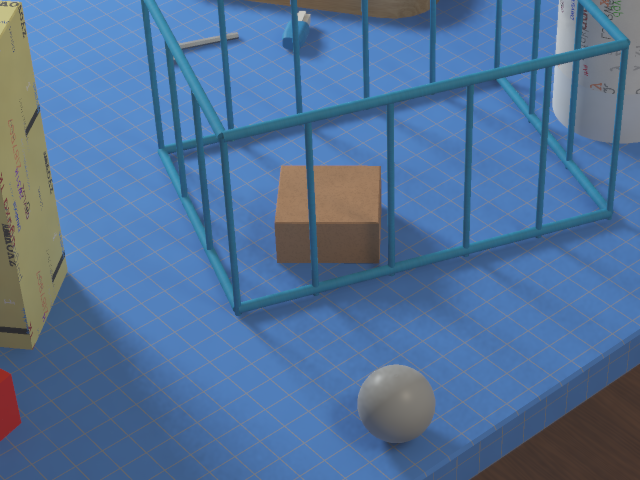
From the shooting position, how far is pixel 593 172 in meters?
1.09

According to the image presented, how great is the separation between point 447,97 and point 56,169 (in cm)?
28.0

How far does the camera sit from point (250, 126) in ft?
3.00

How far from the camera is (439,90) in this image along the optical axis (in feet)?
3.09

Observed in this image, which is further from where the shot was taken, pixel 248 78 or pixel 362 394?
pixel 248 78

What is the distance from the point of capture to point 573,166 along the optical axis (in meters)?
1.09

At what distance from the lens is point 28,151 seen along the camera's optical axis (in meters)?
0.94

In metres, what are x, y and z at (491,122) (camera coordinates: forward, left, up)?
(1.144, -0.119, 0.082)

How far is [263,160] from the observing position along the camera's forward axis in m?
1.12

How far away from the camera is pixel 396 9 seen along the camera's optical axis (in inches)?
49.17

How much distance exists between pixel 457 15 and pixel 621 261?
0.31 metres

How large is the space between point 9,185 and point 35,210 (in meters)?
0.05

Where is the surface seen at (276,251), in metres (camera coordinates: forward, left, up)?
(1.026, 0.027, -0.007)

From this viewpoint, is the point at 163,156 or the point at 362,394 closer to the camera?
the point at 362,394

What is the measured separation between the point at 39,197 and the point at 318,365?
19.1 cm

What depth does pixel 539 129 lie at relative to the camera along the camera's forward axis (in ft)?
3.69

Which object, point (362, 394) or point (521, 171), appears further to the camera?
point (521, 171)
